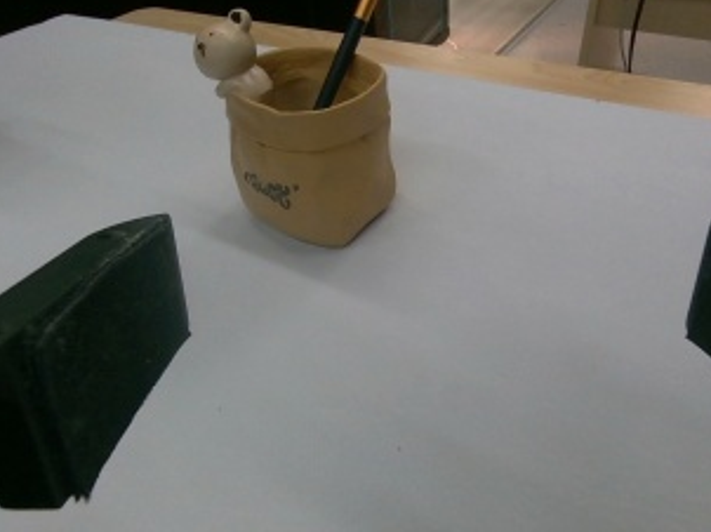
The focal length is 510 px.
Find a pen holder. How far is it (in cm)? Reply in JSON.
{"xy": [314, 173], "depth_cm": 23.0}
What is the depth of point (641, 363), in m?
0.200
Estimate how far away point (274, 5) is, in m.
1.428
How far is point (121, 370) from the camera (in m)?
0.072
